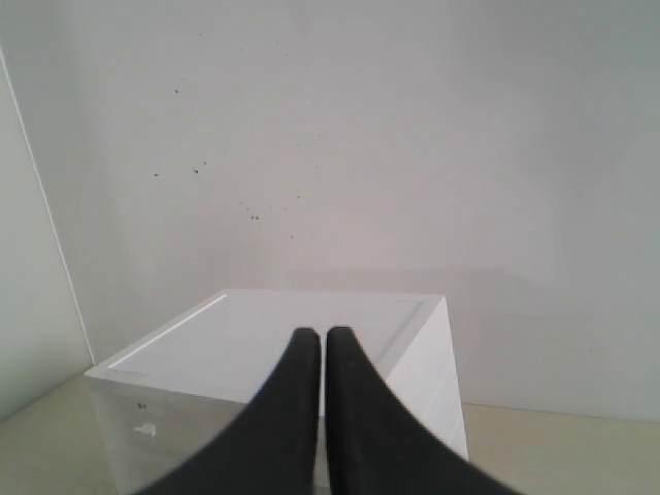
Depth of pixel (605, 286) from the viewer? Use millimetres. 656 mm.
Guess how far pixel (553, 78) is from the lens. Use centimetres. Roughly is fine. 60 cm.
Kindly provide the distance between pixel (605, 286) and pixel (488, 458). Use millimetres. 272 mm.
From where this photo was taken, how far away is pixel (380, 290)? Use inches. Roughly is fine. 31 in.
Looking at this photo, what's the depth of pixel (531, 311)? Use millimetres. 703 mm.
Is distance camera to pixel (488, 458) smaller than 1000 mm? Yes.
